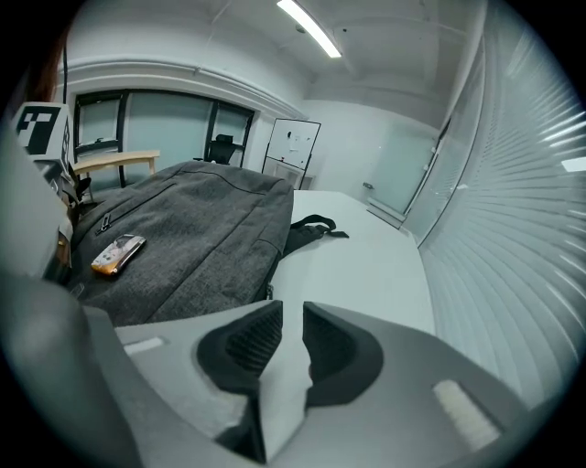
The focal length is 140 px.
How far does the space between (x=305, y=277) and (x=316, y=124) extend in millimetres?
2733

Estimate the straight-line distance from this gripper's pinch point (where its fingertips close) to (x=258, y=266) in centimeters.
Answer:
3.9

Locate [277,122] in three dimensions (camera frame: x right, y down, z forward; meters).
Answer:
(-0.364, -2.454, 2.587)

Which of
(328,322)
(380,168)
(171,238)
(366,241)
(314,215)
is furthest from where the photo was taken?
(380,168)

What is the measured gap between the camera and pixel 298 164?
8.238 feet

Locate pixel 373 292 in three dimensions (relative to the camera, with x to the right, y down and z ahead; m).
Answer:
(0.140, 0.106, 0.215)

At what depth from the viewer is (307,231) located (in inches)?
11.33

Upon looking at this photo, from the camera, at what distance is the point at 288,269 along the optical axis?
0.207m

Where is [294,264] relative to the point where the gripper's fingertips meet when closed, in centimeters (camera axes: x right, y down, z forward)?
(0.7, -0.1, 11.2)

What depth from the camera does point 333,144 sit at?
102.90 inches

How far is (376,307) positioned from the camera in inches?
7.35

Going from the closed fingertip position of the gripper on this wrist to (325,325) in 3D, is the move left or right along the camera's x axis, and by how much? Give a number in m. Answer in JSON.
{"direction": "right", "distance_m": 0.026}

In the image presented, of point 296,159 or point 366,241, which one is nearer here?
point 366,241

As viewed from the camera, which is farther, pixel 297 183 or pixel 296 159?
pixel 297 183

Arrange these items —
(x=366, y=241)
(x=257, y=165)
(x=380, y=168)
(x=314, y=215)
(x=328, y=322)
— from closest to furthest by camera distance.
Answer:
1. (x=328, y=322)
2. (x=314, y=215)
3. (x=366, y=241)
4. (x=380, y=168)
5. (x=257, y=165)

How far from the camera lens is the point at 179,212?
0.541ft

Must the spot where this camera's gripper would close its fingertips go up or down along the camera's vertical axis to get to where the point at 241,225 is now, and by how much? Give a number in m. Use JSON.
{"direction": "up", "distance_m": 0.062}

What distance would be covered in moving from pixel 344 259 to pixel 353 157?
284.8 centimetres

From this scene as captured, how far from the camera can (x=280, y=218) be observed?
19.0 centimetres

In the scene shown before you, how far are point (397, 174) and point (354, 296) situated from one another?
2.718 meters

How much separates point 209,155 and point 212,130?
0.575 metres

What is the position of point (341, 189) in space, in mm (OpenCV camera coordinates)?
(990, -902, 2777)

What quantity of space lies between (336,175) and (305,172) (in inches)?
29.48

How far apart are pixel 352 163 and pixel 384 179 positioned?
709mm

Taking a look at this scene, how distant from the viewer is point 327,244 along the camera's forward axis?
302 mm

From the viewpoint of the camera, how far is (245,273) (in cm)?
11.7

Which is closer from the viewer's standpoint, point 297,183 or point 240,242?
point 240,242
